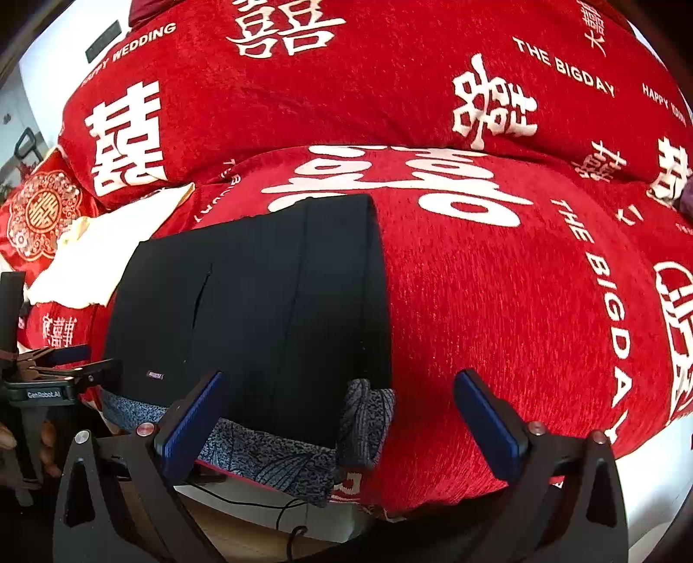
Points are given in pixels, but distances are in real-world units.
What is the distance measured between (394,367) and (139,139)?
0.749 m

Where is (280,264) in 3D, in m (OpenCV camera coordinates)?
(-0.041, -0.020, 0.176)

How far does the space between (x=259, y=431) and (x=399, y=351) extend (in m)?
0.110

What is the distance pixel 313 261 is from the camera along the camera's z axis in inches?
6.75

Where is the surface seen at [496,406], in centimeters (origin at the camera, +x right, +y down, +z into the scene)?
(5.5, 4.0, 7.8)

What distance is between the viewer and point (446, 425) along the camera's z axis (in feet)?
0.515

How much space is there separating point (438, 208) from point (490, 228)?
0.064 meters

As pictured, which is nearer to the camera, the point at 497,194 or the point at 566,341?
the point at 566,341

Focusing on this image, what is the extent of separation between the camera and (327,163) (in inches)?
16.80

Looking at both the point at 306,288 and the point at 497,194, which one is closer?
the point at 306,288

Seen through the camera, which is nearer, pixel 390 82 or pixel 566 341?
pixel 566 341

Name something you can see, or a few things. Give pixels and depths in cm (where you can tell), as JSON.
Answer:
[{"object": "cable", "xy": [260, 505]}, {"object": "cream cloth", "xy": [108, 251]}, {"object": "red sofa", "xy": [498, 303], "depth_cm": 18.9}]

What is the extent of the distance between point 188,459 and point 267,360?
0.081 meters

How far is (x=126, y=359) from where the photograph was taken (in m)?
0.172

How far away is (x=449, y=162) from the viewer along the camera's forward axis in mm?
376

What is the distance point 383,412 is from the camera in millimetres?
132

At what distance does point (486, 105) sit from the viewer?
0.328 m

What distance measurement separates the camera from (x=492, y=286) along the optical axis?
0.199m
